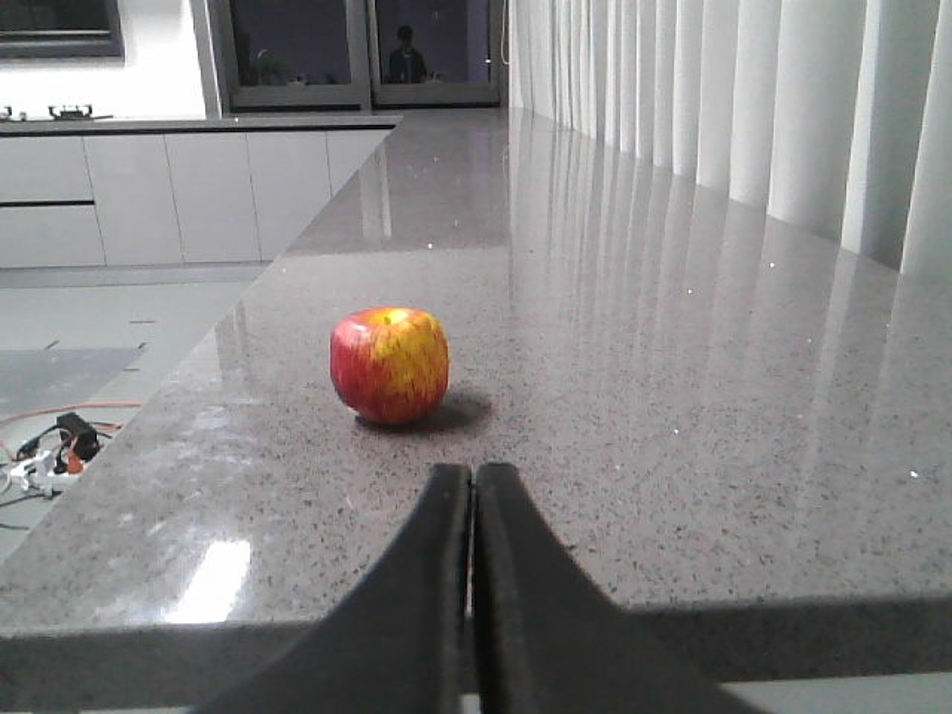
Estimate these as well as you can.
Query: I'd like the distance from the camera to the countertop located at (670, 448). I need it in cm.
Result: 40.6 cm
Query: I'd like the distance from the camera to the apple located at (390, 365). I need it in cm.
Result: 41.8 cm
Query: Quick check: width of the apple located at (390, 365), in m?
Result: 0.070 m
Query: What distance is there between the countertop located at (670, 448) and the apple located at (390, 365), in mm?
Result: 163 mm
